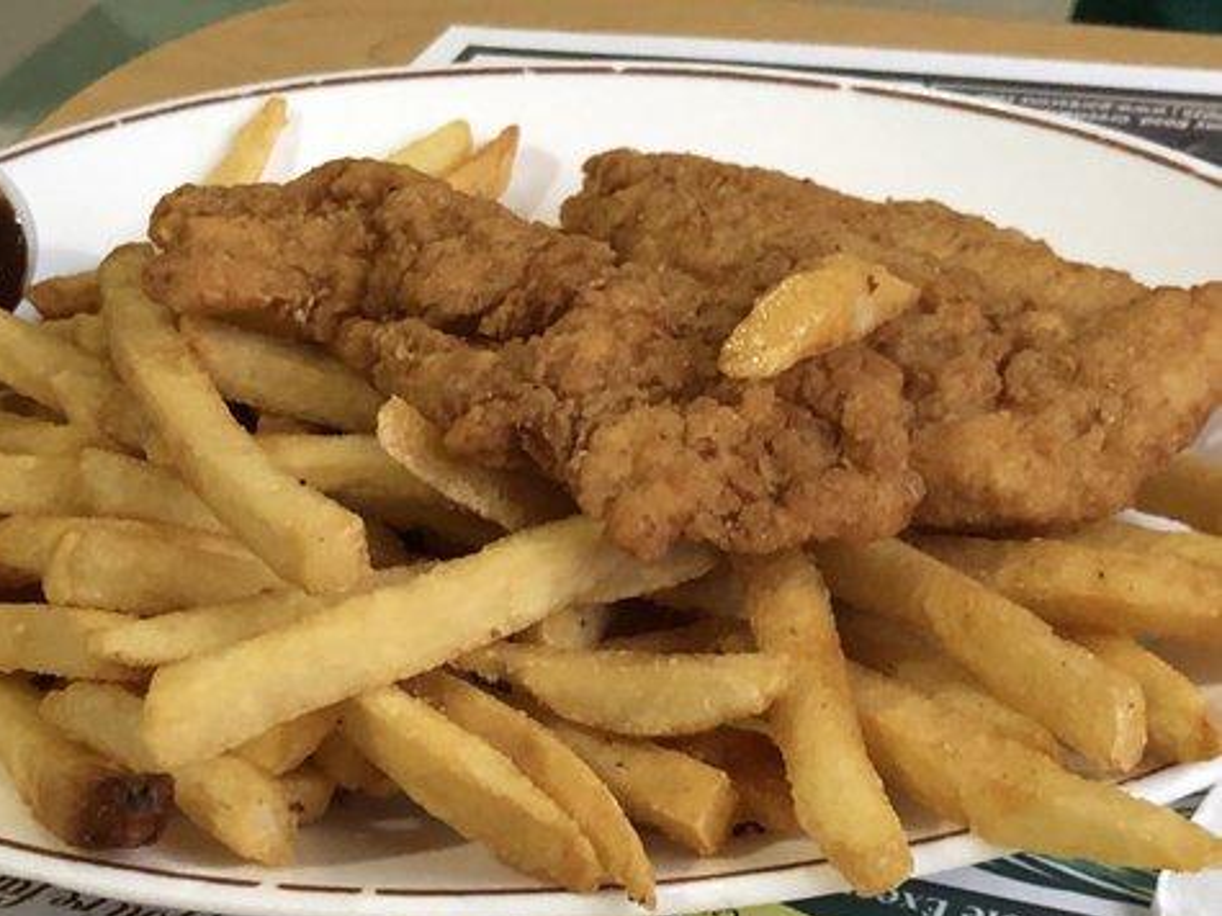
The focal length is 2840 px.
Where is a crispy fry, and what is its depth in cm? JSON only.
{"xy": [374, 636], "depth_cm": 42.5}
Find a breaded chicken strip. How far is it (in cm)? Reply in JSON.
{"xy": [549, 356], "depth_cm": 45.3}
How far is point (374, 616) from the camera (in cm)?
42.6
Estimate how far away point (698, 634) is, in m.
0.45
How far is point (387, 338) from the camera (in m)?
0.47
